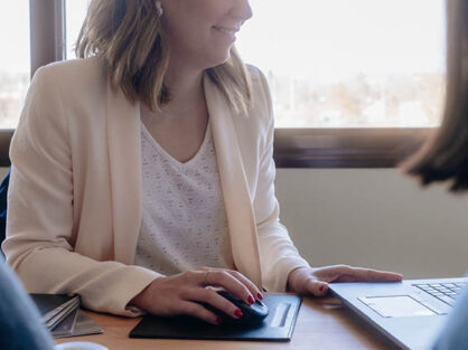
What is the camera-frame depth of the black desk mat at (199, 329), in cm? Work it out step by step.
Edges: (140, 319), (296, 323)
Physical size parallel to the image plane ~ 21.9 cm
Size in pixels = sqrt((296 - 140)**2 + (323 - 319)**2) = 156 px
Focal length ~ 650 px
Depth = focal length * physical size / size in pixels = 650 * 21.9 / 156 = 91.2 cm
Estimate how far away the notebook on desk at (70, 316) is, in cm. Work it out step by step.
Edges: (31, 294), (102, 332)
Physical size parallel to the image plane ~ 12.2 cm
Size in pixels = sqrt((102 - 31)**2 + (332 - 294)**2) = 81 px
Depth = focal length * physical size / size in pixels = 650 * 12.2 / 81 = 97.9 cm
